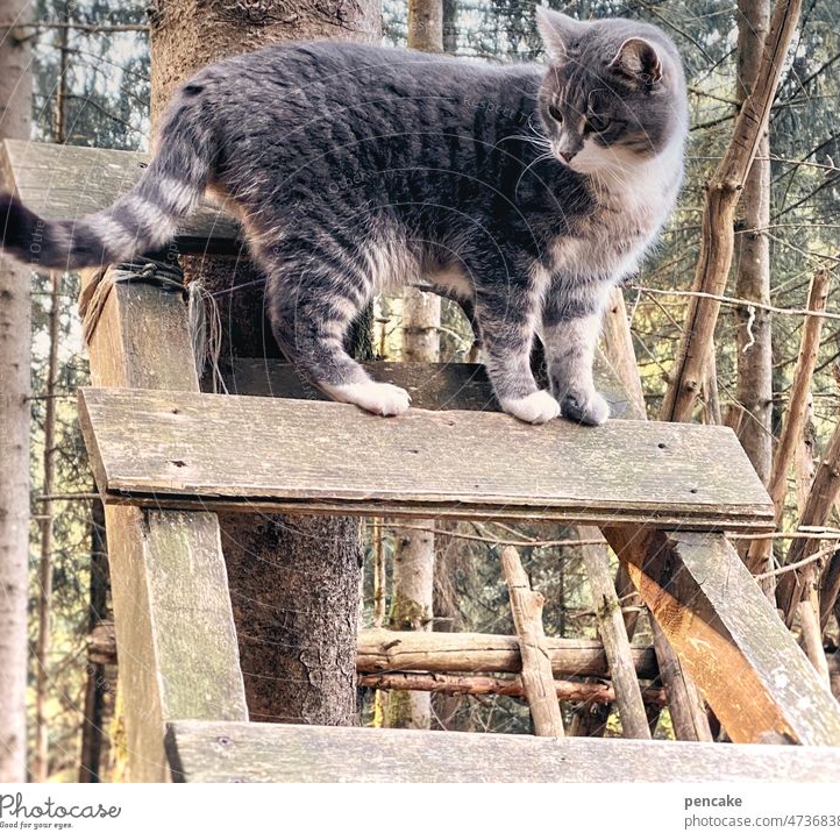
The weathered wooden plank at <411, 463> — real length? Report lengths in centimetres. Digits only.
51.2
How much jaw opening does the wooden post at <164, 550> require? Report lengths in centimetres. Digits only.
7.4
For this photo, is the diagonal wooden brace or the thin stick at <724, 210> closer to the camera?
diagonal wooden brace
